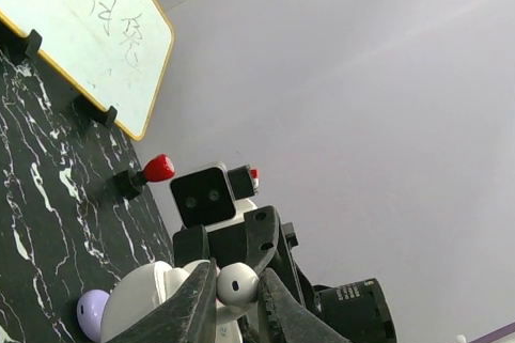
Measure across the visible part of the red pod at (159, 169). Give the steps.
True size ≈ 4.0 cm
Edges: (146, 176), (171, 163)
Apparent size = √((171 - 146)² + (176 - 163)²) = 28 px
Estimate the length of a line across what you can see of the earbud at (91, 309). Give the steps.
True size ≈ 4.1 cm
Edges: (86, 335), (95, 290)
Apparent size = √((95 - 86)² + (335 - 290)²) = 46 px
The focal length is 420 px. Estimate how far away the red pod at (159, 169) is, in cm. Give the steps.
Distance = focal length × true size / apparent size = 420 × 4.0 / 28 = 60.0 cm
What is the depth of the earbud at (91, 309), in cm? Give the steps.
Distance = focal length × true size / apparent size = 420 × 4.1 / 46 = 37.4 cm
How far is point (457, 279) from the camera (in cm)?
62.5
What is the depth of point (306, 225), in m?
0.68
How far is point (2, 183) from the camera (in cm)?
35.2
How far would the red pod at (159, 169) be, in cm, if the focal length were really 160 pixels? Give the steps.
Distance = focal length × true size / apparent size = 160 × 4.0 / 28 = 22.9 cm
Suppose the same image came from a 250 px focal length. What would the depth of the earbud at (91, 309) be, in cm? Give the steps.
Distance = focal length × true size / apparent size = 250 × 4.1 / 46 = 22.3 cm
